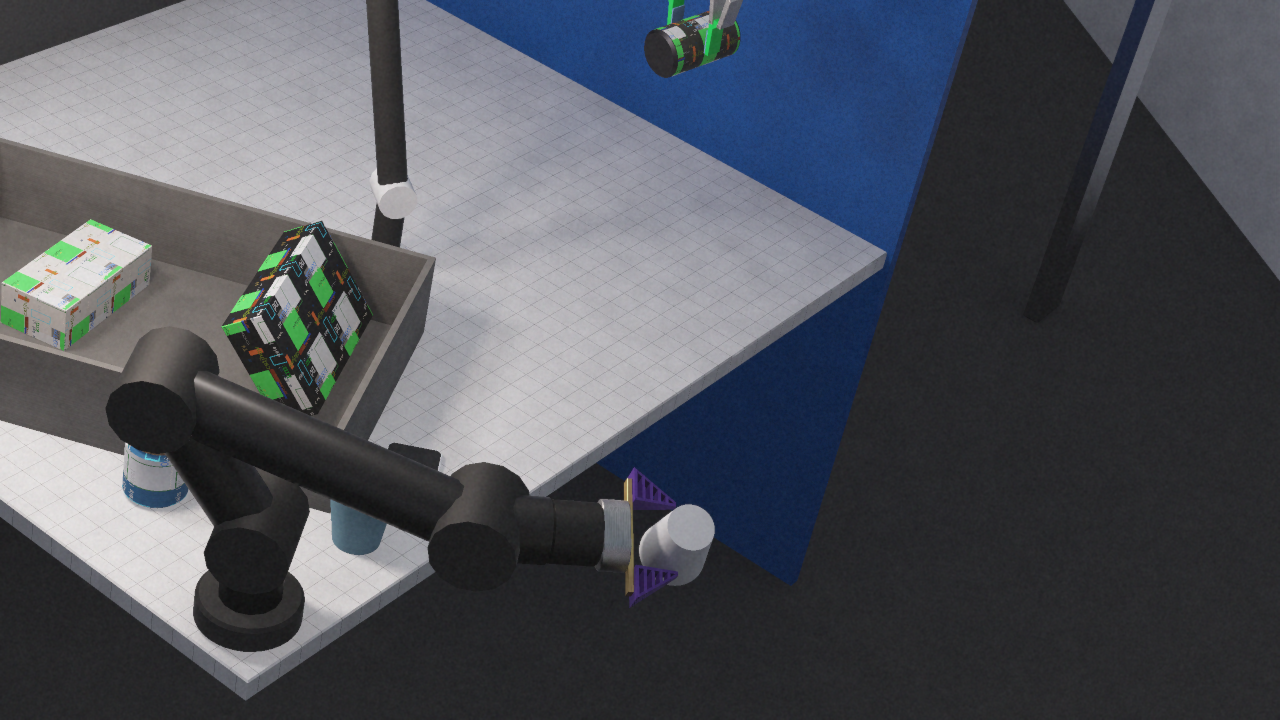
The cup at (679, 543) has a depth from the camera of two hundred twenty-four centimetres.
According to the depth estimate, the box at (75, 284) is two hundred seventy-three centimetres from the camera.
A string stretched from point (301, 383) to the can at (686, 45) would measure sixty-nine centimetres.
